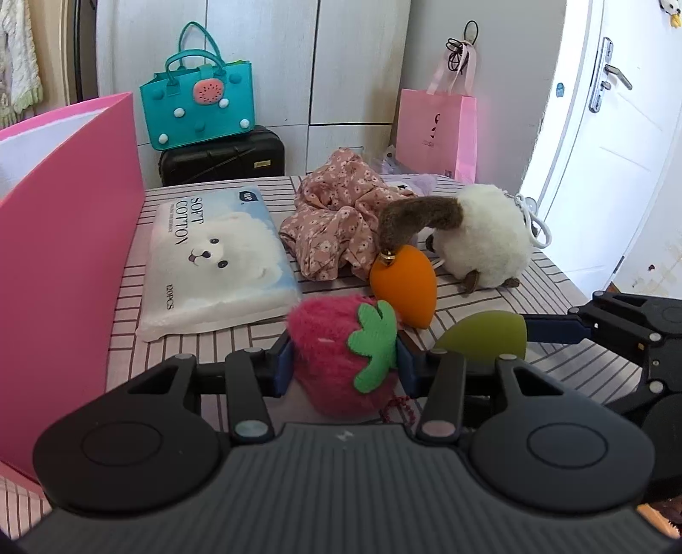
**Compare the strawberry plush @ (337, 358) with the point at (242, 233): which one is closer to the camera?**
The strawberry plush @ (337, 358).

**Distance of the point at (116, 99) from the lens in inches? A rough figure will do. Write numbers in words.**
Eight inches.

**Is the point at (246, 327) located more distant from the camera compared to the point at (373, 165)?**
No.

**Is the point at (101, 117) nearer the camera than the point at (381, 128), or is it the reverse?**
The point at (101, 117).

**The point at (267, 377) — depth in inches? A rough figure will do. Write numbers in words.**
Four inches.

